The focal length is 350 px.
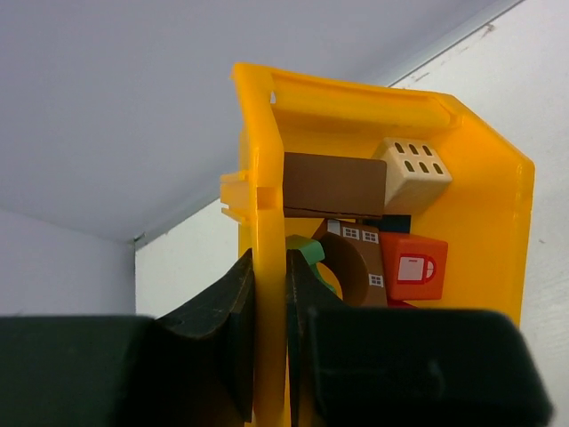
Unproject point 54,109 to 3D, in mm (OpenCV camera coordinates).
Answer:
(-291, -131, 423)

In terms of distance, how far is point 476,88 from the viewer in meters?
0.394

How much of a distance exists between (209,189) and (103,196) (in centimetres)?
17.6

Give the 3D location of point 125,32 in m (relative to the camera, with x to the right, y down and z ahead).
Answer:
(-0.174, -0.195, 0.363)

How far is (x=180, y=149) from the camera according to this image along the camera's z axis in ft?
1.735

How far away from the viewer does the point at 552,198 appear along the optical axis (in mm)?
318

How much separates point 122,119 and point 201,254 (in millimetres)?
229

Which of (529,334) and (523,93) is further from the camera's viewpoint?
(523,93)

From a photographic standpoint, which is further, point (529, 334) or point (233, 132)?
point (233, 132)

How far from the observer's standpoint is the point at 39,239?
54.7cm

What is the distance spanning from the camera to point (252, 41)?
1.331 ft

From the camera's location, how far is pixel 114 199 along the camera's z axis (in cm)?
59.3

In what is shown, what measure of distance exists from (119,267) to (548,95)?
0.694m

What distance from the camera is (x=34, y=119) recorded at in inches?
16.83

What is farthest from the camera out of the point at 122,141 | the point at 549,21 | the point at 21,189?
the point at 21,189

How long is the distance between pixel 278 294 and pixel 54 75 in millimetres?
419

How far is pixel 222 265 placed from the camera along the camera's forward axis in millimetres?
521

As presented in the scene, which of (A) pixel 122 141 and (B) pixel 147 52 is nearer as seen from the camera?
(B) pixel 147 52

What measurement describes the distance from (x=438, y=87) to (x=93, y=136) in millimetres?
457

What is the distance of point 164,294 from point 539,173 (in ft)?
1.766

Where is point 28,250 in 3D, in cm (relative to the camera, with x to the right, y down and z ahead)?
(-40.3, 5.3, 52.8)

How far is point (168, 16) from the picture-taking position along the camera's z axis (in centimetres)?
36.0

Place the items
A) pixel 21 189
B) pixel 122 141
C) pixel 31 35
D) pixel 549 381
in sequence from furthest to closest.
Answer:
pixel 21 189, pixel 122 141, pixel 31 35, pixel 549 381
